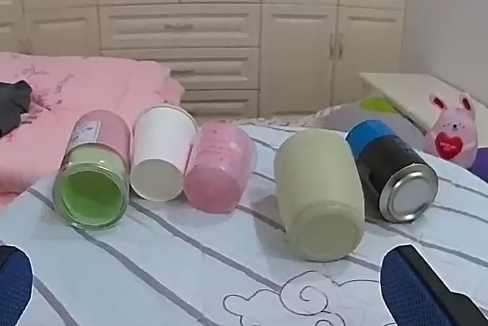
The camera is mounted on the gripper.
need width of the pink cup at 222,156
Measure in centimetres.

Approximately 5.8 cm.

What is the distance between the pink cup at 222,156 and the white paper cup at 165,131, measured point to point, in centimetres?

About 7.2 cm apart.

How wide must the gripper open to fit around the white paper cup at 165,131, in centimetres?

Around 5.7 cm across.

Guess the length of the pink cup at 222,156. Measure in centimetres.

close to 9.0 cm

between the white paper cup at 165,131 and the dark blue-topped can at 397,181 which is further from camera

It would be the white paper cup.

